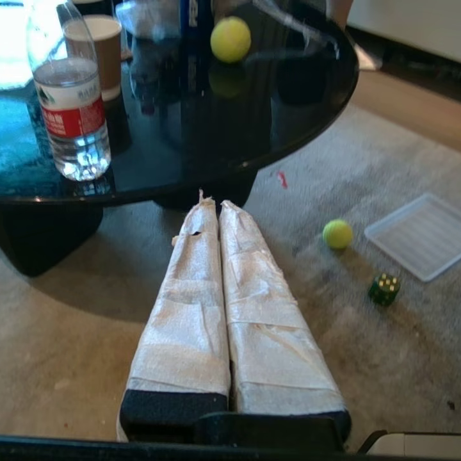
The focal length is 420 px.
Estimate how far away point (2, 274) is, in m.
0.951
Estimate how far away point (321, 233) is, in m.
1.038
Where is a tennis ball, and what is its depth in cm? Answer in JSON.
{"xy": [232, 32], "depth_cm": 65.6}
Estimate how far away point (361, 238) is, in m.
1.028
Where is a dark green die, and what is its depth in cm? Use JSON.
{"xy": [383, 292], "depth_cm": 86.6}
